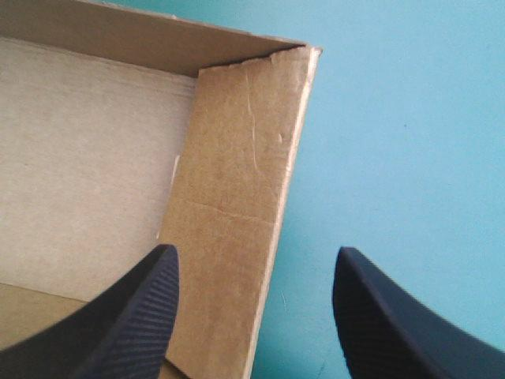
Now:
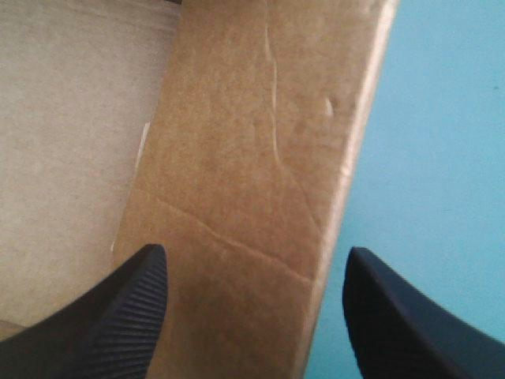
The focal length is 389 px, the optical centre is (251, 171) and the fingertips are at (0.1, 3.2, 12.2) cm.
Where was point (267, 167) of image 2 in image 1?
[250, 172]
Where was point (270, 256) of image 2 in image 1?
[253, 216]
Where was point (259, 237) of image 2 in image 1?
[247, 208]
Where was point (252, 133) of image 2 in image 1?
[242, 155]
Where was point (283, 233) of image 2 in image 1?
[259, 204]
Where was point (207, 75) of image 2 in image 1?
[215, 124]
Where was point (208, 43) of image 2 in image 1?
[215, 105]
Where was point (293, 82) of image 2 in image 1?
[263, 126]
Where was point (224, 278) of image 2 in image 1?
[229, 234]
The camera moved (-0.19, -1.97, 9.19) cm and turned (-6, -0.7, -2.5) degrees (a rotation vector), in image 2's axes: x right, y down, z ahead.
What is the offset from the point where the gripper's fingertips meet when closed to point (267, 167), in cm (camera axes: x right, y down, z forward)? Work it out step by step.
Same point in image 1: (250, 172)
Lens distortion: small
With the camera's turn undone = (250, 172) rotated by (6, 0.7, 2.5) degrees = (256, 131)
Parallax in y = 131 − 167 = -36 px
Pixels from centre = 131 − 171 = -40 px
Depth = (focal length × move down − pixels from centre × move ahead) / parallax = (389 × (-1.97) − (-40) × 9.19) / (-36) = (-766.33 − (-367.6)) / (-36) = -398.73 / (-36) = 11.1 cm
Right of the camera = (x − centre x) × depth / focal length = (267 − 251) × 11.1 / 389 = 0.5 cm
Down from the camera = (y − centre y) × depth / focal length = (167 − 171) × 11.1 / 389 = -0.1 cm
Offset = (right, down, depth) − fingertips = (0.5, -0.1, 11.1) − (0.1, 3.2, 12.2) = (0.4, -3.3, -1.1) cm
Is that point where the fingertips would close? no
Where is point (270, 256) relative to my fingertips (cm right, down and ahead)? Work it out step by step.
Same point in image 1: (253, 216)
Lens distortion: small
With the camera's turn undone = (253, 216) rotated by (6, 0.7, 2.5) degrees = (257, 175)
Parallax in y = 175 − 256 = -81 px
Pixels from centre = 175 − 171 = 4 px
Depth = (focal length × move down − pixels from centre × move ahead) / parallax = (389 × (-1.97) − 4 × 9.19) / (-81) = (-766.33 − 36.76) / (-81) = -803.09 / (-81) = 9.9 cm
Right of the camera = (x − centre x) × depth / focal length = (270 − 251) × 9.9 / 389 = 0.5 cm
Down from the camera = (y − centre y) × depth / focal length = (256 − 171) × 9.9 / 389 = 2.2 cm
Offset = (right, down, depth) − fingertips = (0.5, 2.2, 9.9) − (0.1, 3.2, 12.2) = (0.4, -1.0, -2.3) cm
Is that point where the fingertips would close? no
